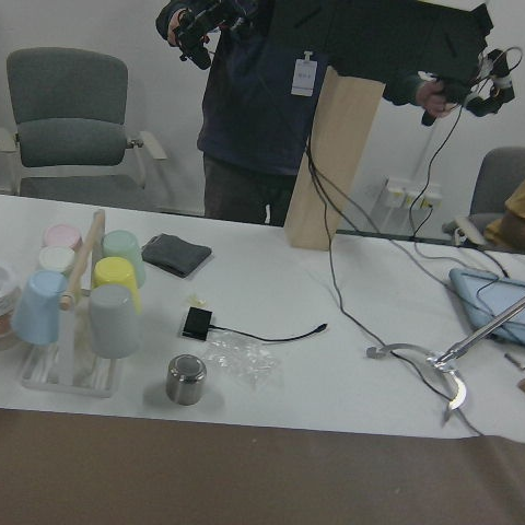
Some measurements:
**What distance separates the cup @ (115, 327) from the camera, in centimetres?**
The camera is 66.1 centimetres from the cup @ (115, 327).

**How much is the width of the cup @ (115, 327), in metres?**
Something like 0.066 metres.

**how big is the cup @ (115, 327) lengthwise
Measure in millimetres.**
Probably 101 millimetres.

